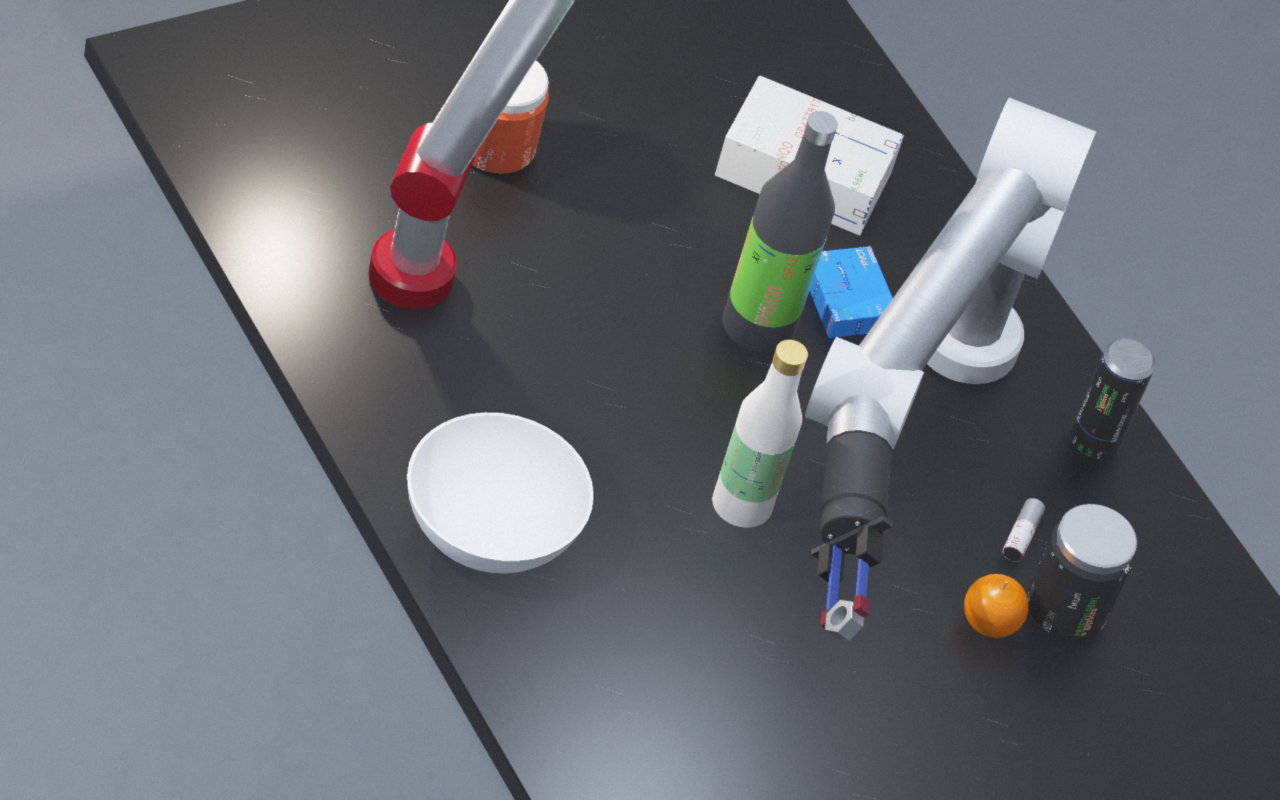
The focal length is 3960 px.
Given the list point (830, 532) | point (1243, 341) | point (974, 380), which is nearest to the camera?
point (830, 532)

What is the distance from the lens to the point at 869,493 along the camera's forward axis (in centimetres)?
373.1

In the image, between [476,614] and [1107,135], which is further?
[1107,135]

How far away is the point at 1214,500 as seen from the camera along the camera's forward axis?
510.0 cm

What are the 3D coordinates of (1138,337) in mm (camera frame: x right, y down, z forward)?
(661, -83, 5259)

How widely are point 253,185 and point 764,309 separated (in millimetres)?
538

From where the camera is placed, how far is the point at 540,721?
3677 millimetres

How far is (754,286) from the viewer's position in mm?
3954

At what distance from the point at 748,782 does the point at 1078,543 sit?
0.397 metres

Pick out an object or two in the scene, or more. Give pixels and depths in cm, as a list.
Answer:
- bottle [783,245]: 389.7 cm

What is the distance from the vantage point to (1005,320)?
158.17 inches

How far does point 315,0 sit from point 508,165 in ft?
1.005

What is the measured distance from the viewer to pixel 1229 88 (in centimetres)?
560.0

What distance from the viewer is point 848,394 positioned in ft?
12.480

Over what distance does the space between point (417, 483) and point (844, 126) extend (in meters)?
0.680

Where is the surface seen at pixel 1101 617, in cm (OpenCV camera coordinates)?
(44.6, 21.0, 383.2)

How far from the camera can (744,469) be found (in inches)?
149.89

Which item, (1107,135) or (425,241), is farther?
(1107,135)
